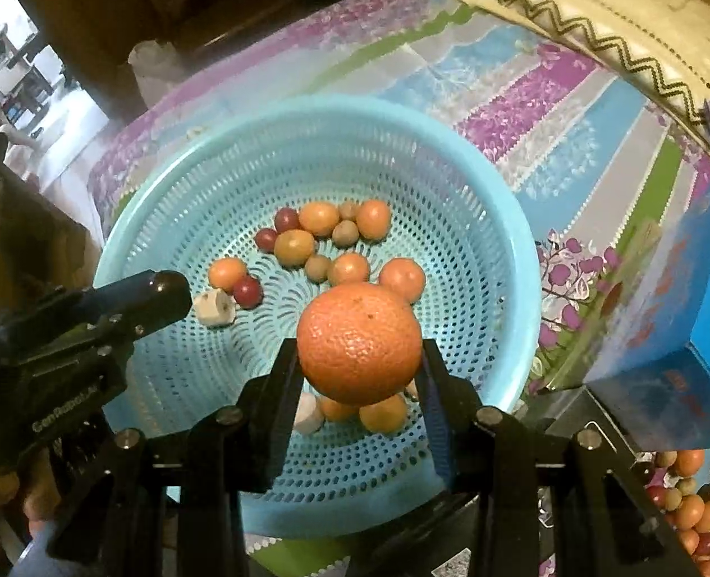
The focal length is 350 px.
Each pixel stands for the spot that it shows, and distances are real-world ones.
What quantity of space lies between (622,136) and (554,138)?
0.428ft

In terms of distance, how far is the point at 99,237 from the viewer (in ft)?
3.683

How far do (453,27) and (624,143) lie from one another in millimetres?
358

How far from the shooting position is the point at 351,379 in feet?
0.345

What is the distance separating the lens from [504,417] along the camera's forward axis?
0.077 metres

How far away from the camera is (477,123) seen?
0.387 m

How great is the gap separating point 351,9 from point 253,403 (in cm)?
78.9

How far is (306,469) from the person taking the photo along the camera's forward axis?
236 millimetres

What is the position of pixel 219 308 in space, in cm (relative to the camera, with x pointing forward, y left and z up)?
(30.5, 12.7, -2.0)

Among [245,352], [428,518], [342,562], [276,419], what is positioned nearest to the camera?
[276,419]

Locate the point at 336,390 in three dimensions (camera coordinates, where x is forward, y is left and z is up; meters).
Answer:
(0.108, 0.006, -0.033)

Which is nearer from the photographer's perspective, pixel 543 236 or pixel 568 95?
pixel 543 236

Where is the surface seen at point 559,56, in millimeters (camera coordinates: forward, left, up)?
(425, -364, 401)

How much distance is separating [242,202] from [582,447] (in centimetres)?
35.7

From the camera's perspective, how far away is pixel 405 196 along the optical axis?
316 mm

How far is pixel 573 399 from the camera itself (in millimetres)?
175

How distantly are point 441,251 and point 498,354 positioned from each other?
13.3 centimetres

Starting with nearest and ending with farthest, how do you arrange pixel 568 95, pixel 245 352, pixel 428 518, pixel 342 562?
pixel 428 518 → pixel 342 562 → pixel 245 352 → pixel 568 95

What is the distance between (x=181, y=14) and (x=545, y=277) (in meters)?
1.421

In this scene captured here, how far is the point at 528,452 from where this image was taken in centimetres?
6.4

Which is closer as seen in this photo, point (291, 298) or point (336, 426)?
point (336, 426)

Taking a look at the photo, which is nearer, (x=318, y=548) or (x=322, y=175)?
(x=318, y=548)

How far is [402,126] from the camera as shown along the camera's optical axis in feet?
0.875
